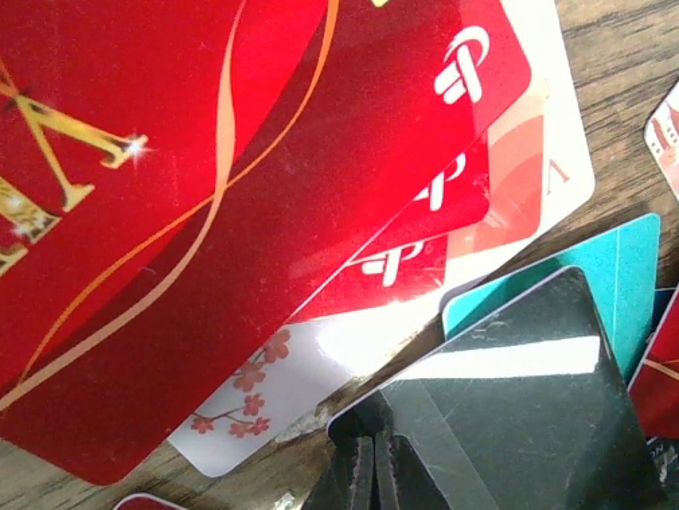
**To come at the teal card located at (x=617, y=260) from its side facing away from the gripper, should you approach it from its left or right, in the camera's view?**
right

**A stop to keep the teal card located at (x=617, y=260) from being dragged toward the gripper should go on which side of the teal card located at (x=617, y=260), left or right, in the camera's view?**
left

